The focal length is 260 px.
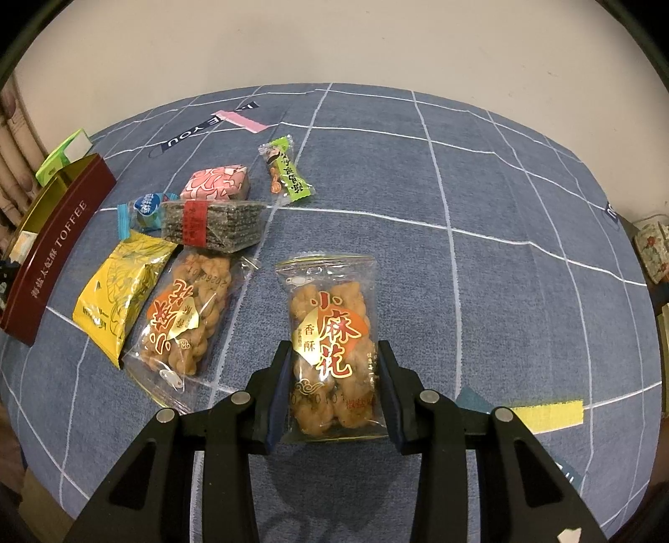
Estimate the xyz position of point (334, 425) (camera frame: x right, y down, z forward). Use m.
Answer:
(0.000, 0.060, 0.096)

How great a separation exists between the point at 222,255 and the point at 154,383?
8.4 centimetres

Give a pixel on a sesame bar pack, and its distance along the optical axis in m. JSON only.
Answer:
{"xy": [213, 226], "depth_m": 0.128}

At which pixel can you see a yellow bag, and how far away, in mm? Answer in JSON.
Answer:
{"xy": [117, 293], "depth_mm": 124}

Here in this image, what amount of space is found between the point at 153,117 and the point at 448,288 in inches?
21.12

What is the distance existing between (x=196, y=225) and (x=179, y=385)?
0.287ft

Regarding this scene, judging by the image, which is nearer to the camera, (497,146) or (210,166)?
(210,166)

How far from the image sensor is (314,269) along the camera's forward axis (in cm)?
13.9

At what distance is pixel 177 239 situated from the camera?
0.14m

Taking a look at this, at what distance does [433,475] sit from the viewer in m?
0.05

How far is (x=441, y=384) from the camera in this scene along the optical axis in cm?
11.7

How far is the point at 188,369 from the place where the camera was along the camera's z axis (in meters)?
0.11

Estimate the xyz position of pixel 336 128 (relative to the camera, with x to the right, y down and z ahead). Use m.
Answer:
(0.003, -0.161, 0.232)

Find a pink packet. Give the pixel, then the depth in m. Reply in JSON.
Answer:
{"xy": [218, 182], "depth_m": 0.158}

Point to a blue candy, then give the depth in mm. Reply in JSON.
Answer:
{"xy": [146, 209], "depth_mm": 154}

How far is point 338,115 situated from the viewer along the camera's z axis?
0.25 m

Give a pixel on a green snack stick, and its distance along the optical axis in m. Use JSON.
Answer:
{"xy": [287, 171], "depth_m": 0.177}

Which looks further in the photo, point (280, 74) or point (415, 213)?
point (280, 74)

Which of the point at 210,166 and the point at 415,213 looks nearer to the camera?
the point at 415,213

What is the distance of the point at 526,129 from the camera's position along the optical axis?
0.921ft

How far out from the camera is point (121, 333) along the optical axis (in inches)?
4.56

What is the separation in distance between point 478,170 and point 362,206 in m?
0.14
